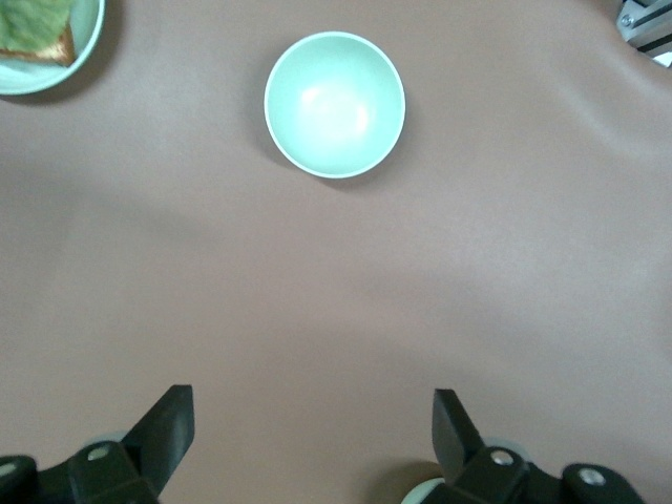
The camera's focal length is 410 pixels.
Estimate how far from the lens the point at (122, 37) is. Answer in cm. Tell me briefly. Along the camera's viewing axis, the point at (122, 37) is 41.5 centimetres out.
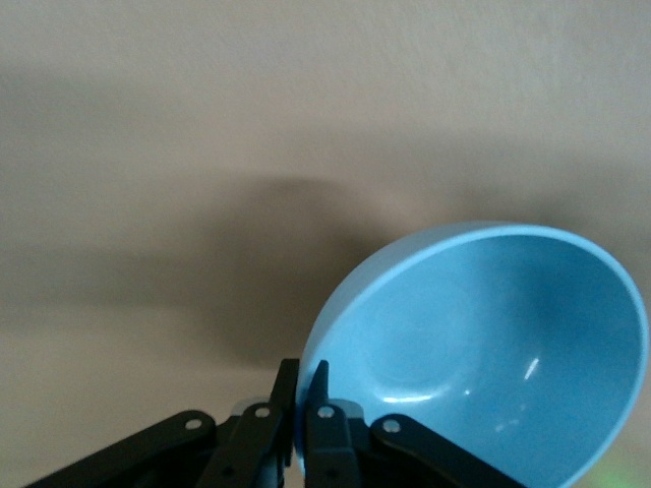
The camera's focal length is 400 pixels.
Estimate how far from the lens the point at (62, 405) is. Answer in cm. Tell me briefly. Along the camera's viewing axis, the point at (62, 405) is 26.4 centimetres out.
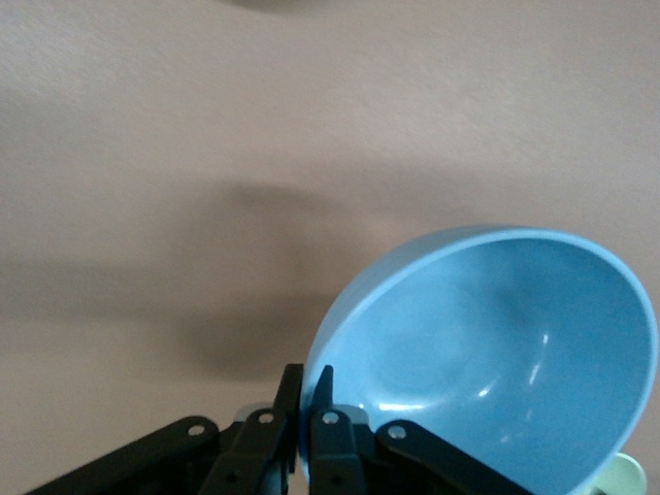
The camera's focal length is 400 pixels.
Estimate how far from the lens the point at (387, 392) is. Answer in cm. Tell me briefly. Along the camera's viewing axis, the point at (387, 392) is 18.8 centimetres out.
